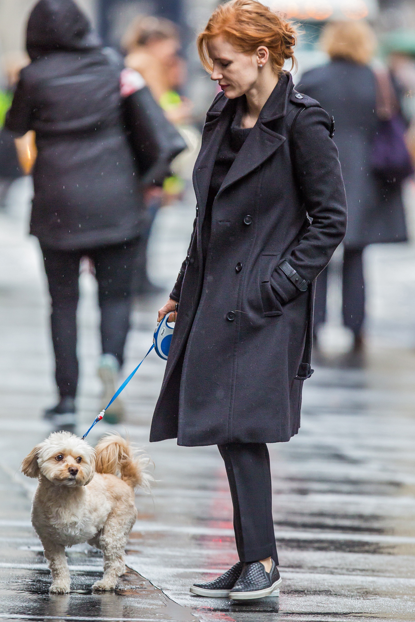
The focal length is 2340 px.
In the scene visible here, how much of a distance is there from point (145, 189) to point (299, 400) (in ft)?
18.2

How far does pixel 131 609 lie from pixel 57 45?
5.95 meters

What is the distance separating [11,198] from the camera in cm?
4399

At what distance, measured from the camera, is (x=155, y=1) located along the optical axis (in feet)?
246

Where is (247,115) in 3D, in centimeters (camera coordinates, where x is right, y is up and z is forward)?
(14, 66, 792)

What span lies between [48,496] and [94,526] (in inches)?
8.9

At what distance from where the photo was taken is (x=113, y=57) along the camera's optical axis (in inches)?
518

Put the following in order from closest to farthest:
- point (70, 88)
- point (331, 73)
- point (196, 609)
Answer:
1. point (196, 609)
2. point (70, 88)
3. point (331, 73)

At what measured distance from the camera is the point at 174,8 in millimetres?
74411

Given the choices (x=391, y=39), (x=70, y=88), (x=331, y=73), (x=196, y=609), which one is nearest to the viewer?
(x=196, y=609)

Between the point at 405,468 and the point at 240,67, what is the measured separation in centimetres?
500

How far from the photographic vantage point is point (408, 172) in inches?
746

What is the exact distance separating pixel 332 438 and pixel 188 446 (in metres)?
5.93

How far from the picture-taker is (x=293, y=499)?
1070 centimetres

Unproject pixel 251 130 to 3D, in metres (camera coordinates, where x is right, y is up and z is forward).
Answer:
(0.15, 0.59, 7.73)

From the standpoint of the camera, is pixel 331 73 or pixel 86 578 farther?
pixel 331 73

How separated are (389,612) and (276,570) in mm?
483

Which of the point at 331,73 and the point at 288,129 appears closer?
the point at 288,129

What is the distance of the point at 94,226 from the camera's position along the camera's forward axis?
505 inches

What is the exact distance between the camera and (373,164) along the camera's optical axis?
61.5 feet

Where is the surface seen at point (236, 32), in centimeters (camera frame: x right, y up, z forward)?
(9, 89, 749)

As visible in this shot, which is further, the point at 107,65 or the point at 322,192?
the point at 107,65

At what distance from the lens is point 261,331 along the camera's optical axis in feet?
25.2
